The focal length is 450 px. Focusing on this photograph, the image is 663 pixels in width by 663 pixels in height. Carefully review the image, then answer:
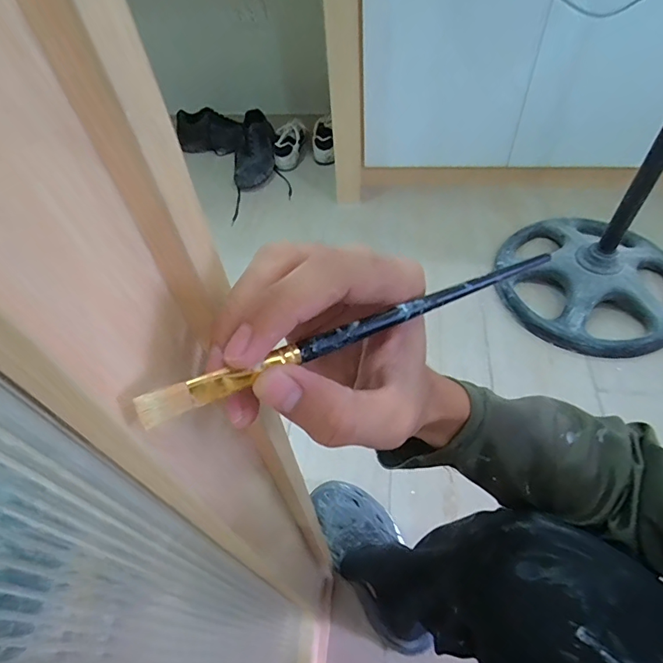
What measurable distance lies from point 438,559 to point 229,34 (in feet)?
5.084

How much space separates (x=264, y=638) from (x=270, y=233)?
35.85 inches

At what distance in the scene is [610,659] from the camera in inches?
9.63

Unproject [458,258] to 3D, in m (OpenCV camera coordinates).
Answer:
(0.319, -0.183, 1.119)

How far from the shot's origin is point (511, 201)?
117.0cm

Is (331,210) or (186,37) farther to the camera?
(186,37)

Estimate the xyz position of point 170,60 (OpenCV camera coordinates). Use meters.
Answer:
(-0.519, -0.875, 1.446)

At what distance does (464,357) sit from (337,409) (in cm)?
84.4

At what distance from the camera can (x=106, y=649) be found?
767mm

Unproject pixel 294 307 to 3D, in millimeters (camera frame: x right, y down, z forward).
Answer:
(-11, -7, 137)

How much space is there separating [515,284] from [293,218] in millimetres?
619

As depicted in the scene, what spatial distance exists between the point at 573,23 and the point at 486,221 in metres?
0.433

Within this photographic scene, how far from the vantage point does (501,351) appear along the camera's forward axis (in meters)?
0.941

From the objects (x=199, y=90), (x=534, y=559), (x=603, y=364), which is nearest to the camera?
(x=534, y=559)

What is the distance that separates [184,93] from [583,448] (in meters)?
1.650

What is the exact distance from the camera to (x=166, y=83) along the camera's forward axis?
150.1cm

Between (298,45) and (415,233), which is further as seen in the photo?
(298,45)

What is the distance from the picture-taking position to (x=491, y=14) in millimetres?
1013

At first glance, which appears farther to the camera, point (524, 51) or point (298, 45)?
point (298, 45)

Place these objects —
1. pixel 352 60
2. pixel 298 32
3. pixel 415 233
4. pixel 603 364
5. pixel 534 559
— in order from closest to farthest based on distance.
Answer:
1. pixel 534 559
2. pixel 603 364
3. pixel 352 60
4. pixel 415 233
5. pixel 298 32

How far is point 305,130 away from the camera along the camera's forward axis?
1.396 metres

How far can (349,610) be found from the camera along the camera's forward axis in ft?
2.211

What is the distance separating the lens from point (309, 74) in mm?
1368
